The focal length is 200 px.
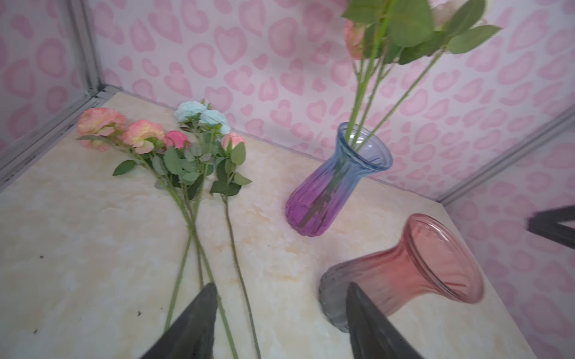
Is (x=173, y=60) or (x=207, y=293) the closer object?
(x=207, y=293)

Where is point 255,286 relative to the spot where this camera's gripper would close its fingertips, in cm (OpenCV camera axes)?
(-4.1, 11.9, 24.6)

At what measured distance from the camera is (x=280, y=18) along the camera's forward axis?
0.426 meters

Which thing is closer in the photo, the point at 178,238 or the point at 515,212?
the point at 178,238

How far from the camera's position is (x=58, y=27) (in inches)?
15.56

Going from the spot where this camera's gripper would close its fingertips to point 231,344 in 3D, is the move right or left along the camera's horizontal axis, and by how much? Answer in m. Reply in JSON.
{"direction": "left", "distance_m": 0.066}

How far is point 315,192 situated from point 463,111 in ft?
1.718

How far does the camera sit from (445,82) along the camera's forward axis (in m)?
0.515

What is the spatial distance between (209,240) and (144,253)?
96 millimetres

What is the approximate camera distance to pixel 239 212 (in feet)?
1.368

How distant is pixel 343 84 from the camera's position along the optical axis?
20.35 inches

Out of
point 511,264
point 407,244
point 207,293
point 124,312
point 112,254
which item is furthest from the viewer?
point 511,264

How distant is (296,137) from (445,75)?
15.91 inches

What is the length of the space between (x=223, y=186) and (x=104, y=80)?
16.81 inches

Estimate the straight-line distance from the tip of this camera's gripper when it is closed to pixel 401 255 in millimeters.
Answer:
207

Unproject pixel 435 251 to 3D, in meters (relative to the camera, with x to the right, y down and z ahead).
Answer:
(0.208, 0.090, 0.268)

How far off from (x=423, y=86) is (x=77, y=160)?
0.775 metres

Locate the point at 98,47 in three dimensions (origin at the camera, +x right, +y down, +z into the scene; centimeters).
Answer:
(-41.8, -28.4, 46.2)

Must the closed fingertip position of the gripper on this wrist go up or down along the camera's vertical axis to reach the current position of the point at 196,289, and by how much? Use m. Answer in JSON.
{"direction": "down", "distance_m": 0.105}

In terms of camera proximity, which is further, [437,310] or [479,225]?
[479,225]

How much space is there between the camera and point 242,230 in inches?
15.54

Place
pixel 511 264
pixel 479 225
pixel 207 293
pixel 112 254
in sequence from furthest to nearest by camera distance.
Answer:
pixel 479 225, pixel 511 264, pixel 112 254, pixel 207 293

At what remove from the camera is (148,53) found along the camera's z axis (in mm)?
471

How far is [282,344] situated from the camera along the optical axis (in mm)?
305

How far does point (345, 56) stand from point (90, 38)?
570 millimetres

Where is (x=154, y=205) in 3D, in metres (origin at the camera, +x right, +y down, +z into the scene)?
(-0.224, 0.044, 0.359)

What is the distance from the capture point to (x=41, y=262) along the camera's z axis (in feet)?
0.849
